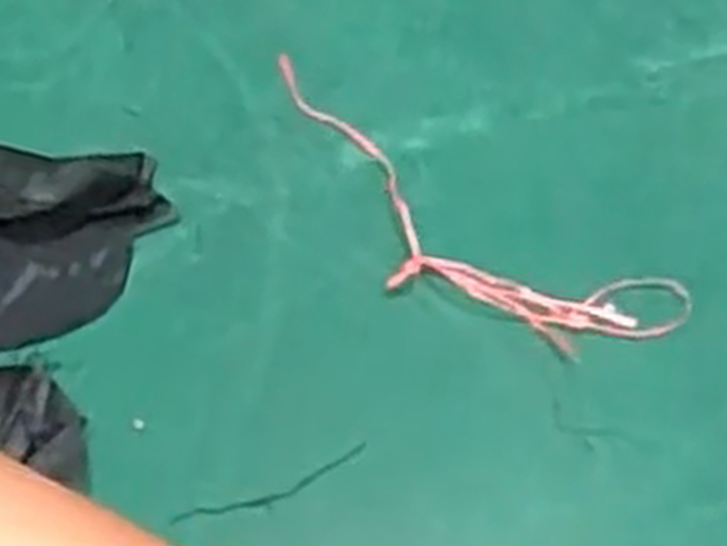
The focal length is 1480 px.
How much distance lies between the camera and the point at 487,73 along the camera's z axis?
1.199 metres

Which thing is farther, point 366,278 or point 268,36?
point 268,36

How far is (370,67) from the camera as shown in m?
1.181

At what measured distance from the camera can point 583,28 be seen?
1248 millimetres

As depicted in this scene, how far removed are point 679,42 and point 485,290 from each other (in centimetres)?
32.7

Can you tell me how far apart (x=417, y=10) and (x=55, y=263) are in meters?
0.385

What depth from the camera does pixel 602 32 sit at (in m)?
1.253

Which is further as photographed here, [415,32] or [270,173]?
[415,32]

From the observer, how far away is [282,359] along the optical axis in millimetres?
1059

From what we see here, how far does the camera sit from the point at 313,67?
1.172 m

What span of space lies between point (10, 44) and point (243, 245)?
279 mm

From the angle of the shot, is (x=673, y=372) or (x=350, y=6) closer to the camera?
(x=673, y=372)

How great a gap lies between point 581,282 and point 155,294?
30.8cm

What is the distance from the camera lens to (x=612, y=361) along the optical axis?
1.069 m

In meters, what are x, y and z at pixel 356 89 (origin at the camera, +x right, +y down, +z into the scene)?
(-0.005, -0.145, 1.170)

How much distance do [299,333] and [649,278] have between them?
25.6 centimetres

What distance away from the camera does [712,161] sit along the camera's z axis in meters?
1.185

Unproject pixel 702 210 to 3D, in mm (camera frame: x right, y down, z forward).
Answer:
(258, -48, 1157)

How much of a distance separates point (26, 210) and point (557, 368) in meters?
0.389

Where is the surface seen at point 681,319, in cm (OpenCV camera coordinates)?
(22.5, 3.3, 108.4)

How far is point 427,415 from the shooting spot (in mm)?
1046
